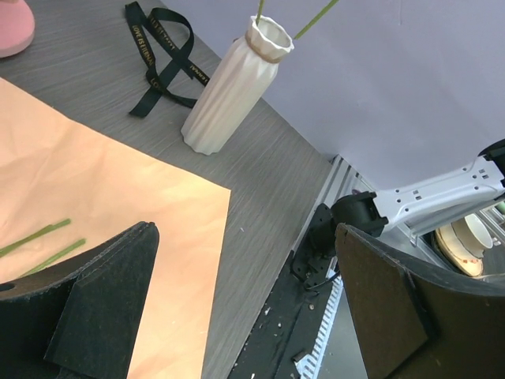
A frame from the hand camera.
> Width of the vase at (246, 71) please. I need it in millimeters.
75 mm
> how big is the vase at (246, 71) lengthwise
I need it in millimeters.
244 mm
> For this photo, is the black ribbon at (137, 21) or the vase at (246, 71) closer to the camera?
the vase
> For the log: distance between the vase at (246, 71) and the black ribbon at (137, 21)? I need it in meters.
0.371 m
